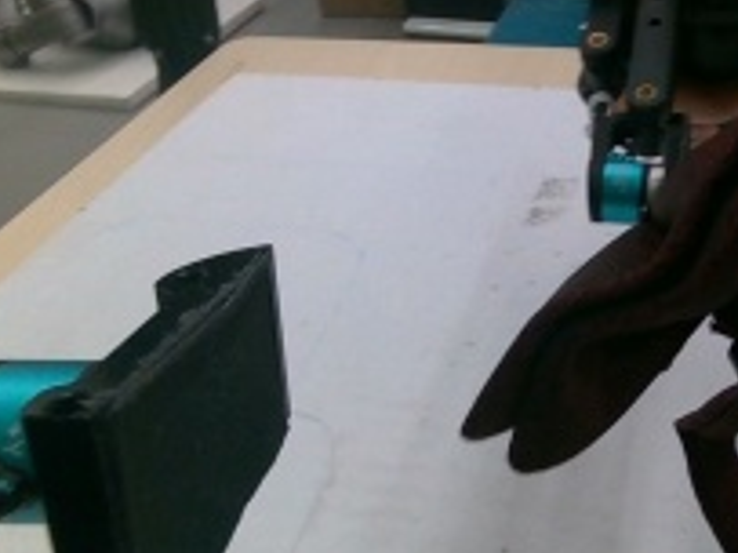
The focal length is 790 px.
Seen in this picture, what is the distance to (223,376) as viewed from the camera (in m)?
0.084

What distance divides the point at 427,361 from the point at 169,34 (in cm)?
123.3

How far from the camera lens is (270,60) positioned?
29.26 inches

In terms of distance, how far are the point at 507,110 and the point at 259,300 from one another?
495 millimetres

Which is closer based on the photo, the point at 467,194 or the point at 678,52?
the point at 678,52

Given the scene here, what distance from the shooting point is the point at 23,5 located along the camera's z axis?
2.375m

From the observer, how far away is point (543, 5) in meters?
1.766

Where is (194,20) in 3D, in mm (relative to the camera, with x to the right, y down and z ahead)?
(-304, -460, 1477)

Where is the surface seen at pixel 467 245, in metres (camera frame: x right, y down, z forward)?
(0.057, -0.018, 0.449)

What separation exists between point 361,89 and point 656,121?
0.456 meters

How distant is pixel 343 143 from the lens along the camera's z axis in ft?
1.831

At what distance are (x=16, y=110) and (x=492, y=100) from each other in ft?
6.550

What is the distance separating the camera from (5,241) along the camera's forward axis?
0.559 m

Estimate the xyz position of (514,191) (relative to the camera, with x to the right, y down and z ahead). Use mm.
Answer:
(90, -53, 481)

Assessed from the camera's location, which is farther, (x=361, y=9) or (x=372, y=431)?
(x=361, y=9)

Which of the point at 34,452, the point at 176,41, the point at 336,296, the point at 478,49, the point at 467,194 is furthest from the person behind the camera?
the point at 176,41

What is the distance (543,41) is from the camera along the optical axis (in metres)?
1.630

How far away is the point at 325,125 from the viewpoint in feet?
1.915

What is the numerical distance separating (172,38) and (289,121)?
0.967 meters

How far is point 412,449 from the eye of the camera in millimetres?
346

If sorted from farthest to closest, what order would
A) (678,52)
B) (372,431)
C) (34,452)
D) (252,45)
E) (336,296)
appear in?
(252,45)
(336,296)
(372,431)
(678,52)
(34,452)

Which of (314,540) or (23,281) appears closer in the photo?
(314,540)

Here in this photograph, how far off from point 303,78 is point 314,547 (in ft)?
1.392
